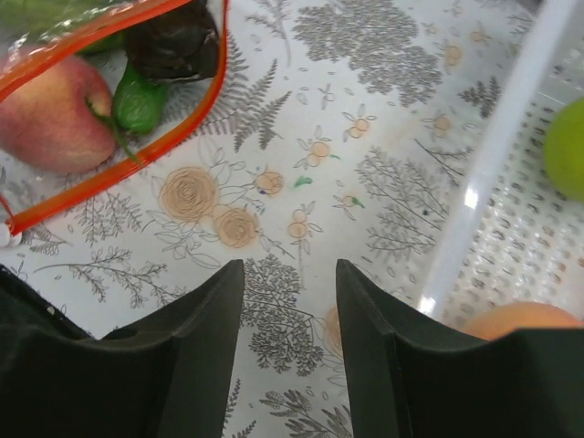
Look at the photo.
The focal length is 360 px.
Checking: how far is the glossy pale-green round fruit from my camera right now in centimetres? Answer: about 21.9 cm
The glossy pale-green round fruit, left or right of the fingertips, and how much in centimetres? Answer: 16.9 cm to the right
